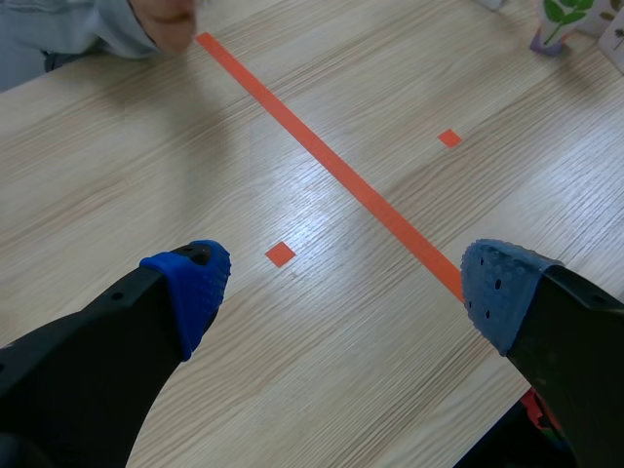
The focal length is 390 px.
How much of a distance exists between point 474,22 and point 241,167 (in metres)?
0.36

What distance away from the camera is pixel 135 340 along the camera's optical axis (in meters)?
0.09

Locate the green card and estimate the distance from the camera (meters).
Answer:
[561, 19], 0.423 meters

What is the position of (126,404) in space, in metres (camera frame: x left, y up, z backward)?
(0.041, -0.035, -0.082)

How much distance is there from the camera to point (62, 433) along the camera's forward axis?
0.07 metres

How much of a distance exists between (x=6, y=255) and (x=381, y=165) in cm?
36.8

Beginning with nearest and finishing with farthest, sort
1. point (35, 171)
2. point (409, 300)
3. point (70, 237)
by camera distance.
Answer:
1. point (409, 300)
2. point (70, 237)
3. point (35, 171)

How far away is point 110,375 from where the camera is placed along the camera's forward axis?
0.08m

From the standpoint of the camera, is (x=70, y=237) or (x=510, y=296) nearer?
(x=510, y=296)

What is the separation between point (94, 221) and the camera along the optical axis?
1.204 ft

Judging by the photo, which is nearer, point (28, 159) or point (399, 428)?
point (399, 428)

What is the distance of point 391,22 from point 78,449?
21.88 inches

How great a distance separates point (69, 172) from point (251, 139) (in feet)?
0.63

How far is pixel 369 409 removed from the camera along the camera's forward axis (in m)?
0.28

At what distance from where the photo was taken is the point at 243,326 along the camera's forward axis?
1.031 feet

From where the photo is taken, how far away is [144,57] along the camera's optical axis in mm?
464

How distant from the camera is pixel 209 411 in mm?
284

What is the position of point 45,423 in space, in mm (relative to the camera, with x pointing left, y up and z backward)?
(45, -30, -63)
